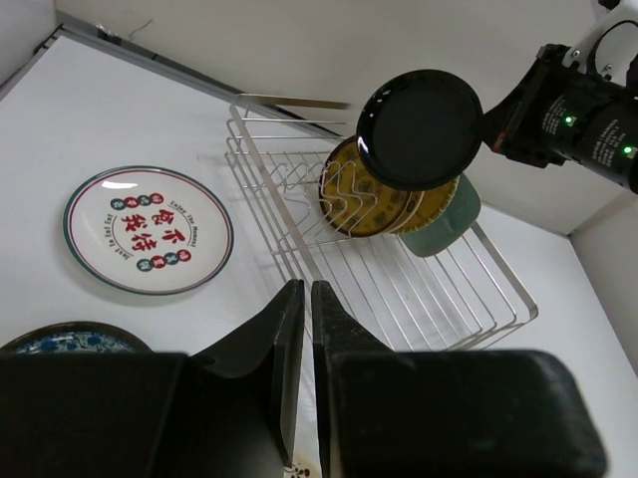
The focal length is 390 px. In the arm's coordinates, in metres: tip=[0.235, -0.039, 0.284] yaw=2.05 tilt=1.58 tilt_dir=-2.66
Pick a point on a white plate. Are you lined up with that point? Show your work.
White plate: pixel (147, 229)
Spot straight below the gripper: (181, 441)
Error right in the image ≈ -0.086 m
Error up in the image ≈ 0.210 m
Image right, in the arm's axes = (cos(yaw), sin(yaw)) = (cos(2.05), sin(2.05)) = (-0.461, 0.887)
Image up, in the arm's axes = (-sin(yaw), cos(yaw)) = (-0.887, -0.461)
Move = error right × image right + error up × image up = -0.086 × (-0.461, 0.887) + 0.210 × (-0.887, -0.461) = (-0.147, -0.173) m
Target = tip + move = (0.235, -0.039) + (-0.147, -0.173) = (0.088, -0.212) m
Length of the move = √((-0.147)² + (-0.173)²) = 0.227 m
Lined up (within 0.02 m)? 0.227 ≥ 0.02, so no
